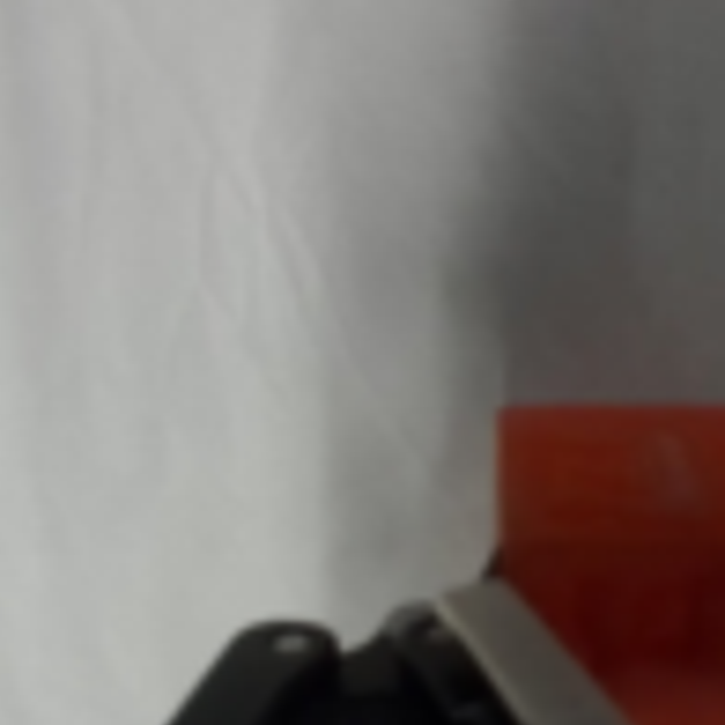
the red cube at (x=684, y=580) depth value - 11 centimeters
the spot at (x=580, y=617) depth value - 11 centimeters
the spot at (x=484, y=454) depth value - 21 centimeters
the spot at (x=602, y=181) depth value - 19 centimeters
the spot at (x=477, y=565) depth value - 22 centimeters
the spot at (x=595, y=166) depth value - 19 centimeters
